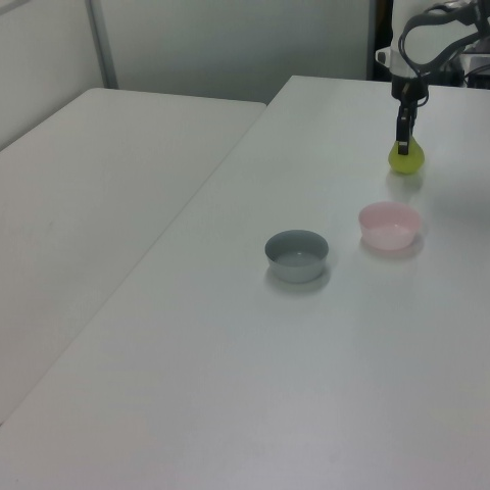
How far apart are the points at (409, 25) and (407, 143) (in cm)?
29.6
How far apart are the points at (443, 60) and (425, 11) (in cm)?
13.6
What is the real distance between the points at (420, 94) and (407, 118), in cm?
5.6
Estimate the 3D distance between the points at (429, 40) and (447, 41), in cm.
3.1
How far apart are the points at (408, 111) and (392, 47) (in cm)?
13.6
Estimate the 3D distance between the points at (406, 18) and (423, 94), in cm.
16.6
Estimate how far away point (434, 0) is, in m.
1.153
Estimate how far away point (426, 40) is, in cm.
108.1
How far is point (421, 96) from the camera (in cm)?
128.0
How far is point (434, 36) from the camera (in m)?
1.072
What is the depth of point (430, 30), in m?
1.074
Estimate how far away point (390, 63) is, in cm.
126.4
